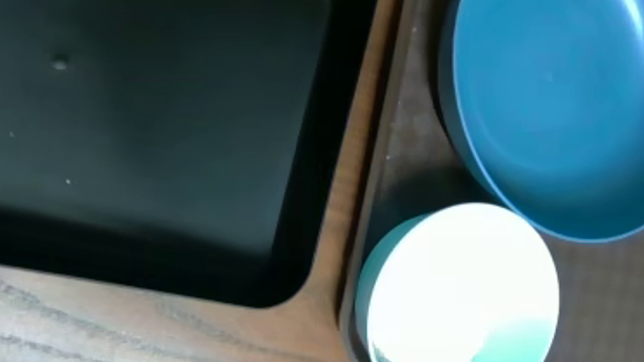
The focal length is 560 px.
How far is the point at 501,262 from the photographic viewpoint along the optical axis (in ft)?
1.069

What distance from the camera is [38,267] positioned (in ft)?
0.828

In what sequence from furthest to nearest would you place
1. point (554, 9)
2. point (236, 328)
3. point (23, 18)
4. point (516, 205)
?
1. point (554, 9)
2. point (516, 205)
3. point (236, 328)
4. point (23, 18)

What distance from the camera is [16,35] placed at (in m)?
0.260

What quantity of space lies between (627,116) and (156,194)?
11.97 inches

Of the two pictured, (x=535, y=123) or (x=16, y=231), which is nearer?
(x=16, y=231)

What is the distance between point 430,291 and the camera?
0.326 metres

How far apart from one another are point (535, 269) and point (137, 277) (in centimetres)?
21.6

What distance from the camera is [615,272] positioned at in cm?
39.0

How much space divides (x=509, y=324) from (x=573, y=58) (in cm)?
17.6

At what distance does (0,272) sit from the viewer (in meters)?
0.261

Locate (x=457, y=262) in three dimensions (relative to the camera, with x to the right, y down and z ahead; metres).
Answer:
(0.079, 0.048, 0.328)

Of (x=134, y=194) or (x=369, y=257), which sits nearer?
(x=134, y=194)

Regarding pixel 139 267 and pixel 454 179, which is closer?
pixel 139 267

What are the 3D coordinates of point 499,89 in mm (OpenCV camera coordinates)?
(109, -56, 347)

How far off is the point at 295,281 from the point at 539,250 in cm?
13.8

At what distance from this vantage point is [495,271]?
32.9cm

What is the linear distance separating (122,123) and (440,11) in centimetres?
19.2

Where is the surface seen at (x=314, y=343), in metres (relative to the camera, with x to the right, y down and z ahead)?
(-0.005, 0.092, 0.316)

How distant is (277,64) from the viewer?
302 mm

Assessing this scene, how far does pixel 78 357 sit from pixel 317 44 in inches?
8.00

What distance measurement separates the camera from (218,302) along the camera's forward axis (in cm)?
27.2

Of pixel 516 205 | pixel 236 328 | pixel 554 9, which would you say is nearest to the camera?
pixel 236 328
